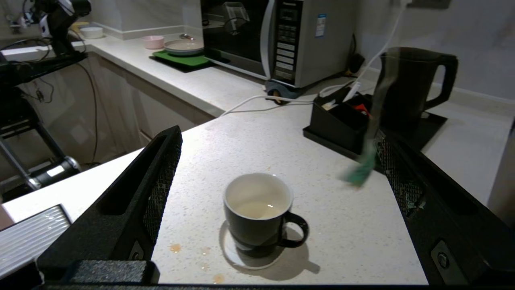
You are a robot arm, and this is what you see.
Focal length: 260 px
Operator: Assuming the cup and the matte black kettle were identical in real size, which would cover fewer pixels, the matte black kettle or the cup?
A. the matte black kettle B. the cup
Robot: A
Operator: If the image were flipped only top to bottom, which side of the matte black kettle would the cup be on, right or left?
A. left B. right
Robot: A
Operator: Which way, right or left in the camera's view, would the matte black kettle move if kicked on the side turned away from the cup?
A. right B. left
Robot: B
